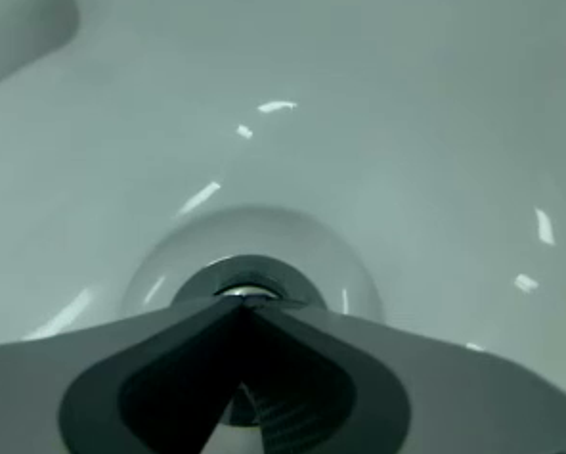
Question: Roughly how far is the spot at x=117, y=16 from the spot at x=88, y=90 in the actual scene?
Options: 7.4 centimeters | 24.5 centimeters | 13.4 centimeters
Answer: 13.4 centimeters

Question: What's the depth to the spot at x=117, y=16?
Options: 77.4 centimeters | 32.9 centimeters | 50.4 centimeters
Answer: 32.9 centimeters

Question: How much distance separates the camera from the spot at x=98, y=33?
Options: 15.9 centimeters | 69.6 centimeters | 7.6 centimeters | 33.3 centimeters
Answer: 33.3 centimeters

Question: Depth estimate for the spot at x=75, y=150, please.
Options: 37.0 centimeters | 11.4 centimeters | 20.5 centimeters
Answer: 37.0 centimeters

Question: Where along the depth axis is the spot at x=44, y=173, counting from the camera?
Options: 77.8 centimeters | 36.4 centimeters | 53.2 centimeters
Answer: 36.4 centimeters

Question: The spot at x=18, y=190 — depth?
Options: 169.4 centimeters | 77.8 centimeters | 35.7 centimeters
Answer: 35.7 centimeters

